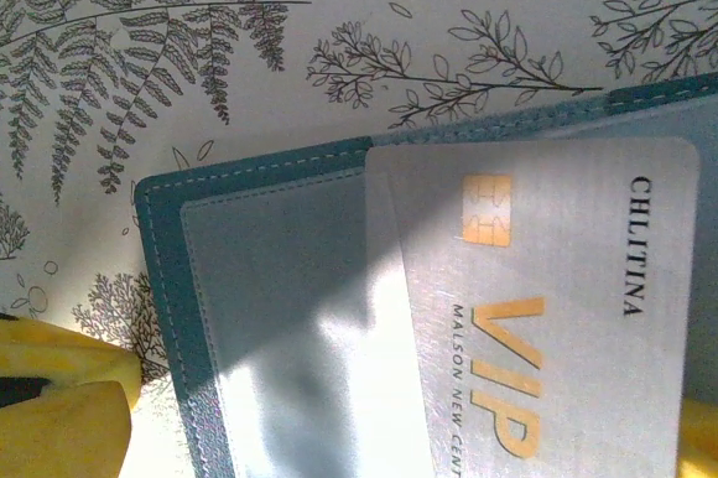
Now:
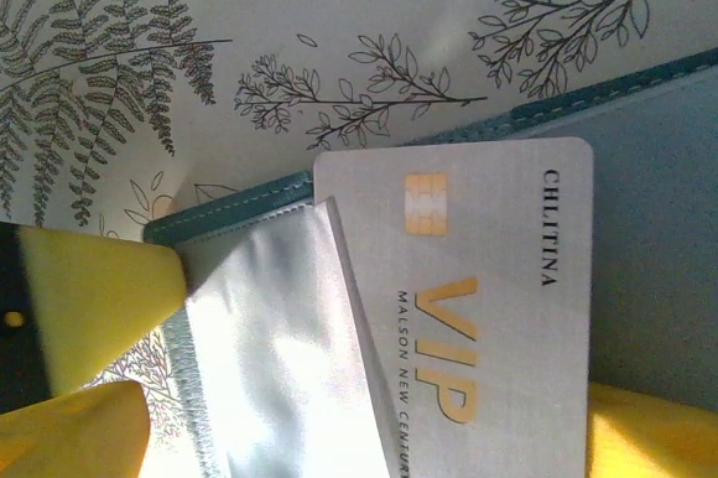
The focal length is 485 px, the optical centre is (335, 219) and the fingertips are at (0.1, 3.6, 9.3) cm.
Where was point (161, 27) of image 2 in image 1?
out of view
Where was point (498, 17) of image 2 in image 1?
[626, 3]
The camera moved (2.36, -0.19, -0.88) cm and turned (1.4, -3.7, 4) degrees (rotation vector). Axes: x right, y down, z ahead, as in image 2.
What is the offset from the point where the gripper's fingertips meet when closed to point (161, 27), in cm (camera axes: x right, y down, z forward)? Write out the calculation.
In image 1: out of view, so can't triangulate
Depth by eye ≈ 12.8 cm
Right of the camera = (x - centre x) · depth / focal length = (161 - 335) · 12.8 / 485 = -4.6 cm
Down from the camera = (y - centre y) · depth / focal length = (27 - 219) · 12.8 / 485 = -5.1 cm
From the fingertips = (right, down, depth) - fingertips = (-4.6, -5.1, 12.8) - (0.1, 3.6, 9.3) = (-4.7, -8.7, 3.5) cm
Between the fingers? no
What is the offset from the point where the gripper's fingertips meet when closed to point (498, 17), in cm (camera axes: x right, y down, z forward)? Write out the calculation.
In image 1: (626, 3)
Lens distortion: small
With the camera's turn undone = (626, 3) rotated by (-1.4, 3.7, -4) degrees = (651, -13)
Shift in x = 651 - 498 = 153 px
Pixels from centre = 651 - 335 = 316 px
Depth = (focal length · move right - pixels from centre · move ahead) / shift = (485 · 2.36 - 316 · (-0.88)) / 153 = (1144.6 - (-278.08)) / 153 = 1422.68 / 153 = 9.3 cm
Right of the camera = (x - centre x) · depth / focal length = (498 - 335) · 9.3 / 485 = 3.1 cm
Down from the camera = (y - centre y) · depth / focal length = (17 - 219) · 9.3 / 485 = -3.9 cm
From the fingertips = (right, down, depth) - fingertips = (3.1, -3.9, 9.3) - (0.1, 3.6, 9.3) = (3.0, -7.5, 0.0) cm
Between the fingers? no
